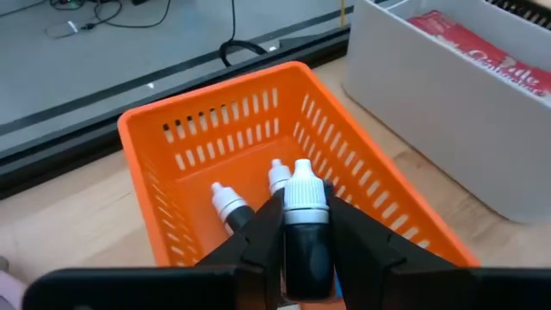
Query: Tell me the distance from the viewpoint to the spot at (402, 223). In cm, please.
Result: Its depth is about 13.5 cm.
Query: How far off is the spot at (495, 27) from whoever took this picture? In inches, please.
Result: About 9.4 in from the camera.
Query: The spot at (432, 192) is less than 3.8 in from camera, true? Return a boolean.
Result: false
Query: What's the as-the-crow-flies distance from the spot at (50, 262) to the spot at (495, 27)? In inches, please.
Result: approx 14.5 in
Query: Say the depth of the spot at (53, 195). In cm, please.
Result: About 17.5 cm from the camera.
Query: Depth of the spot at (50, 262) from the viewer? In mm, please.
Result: It's 154 mm away.
